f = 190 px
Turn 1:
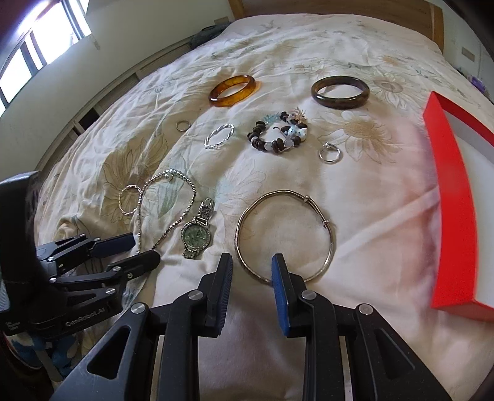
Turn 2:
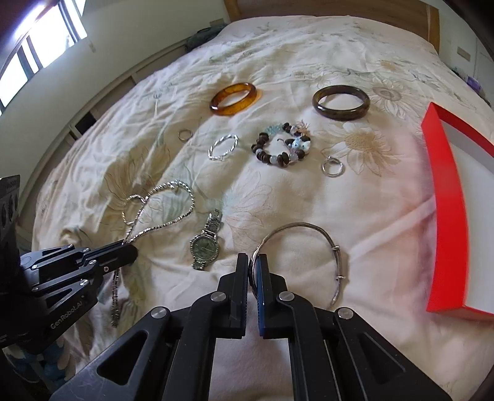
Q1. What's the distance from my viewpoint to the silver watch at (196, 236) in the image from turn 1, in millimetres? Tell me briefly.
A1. Roughly 144 mm.

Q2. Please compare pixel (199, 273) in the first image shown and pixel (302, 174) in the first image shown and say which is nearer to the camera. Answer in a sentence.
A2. Pixel (199, 273) in the first image shown is nearer the lens.

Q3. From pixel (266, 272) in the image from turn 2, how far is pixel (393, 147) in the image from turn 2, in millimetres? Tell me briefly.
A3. Roughly 180 mm.

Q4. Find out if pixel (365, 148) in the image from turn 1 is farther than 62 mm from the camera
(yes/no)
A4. Yes

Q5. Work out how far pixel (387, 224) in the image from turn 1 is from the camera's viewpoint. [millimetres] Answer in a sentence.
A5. I'd estimate 109 mm.

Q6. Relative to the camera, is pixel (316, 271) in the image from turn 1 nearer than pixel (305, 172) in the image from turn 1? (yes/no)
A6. Yes

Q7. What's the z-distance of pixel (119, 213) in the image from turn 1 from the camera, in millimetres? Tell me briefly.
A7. 187 mm or so.

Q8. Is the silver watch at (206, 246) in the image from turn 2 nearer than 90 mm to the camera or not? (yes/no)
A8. No

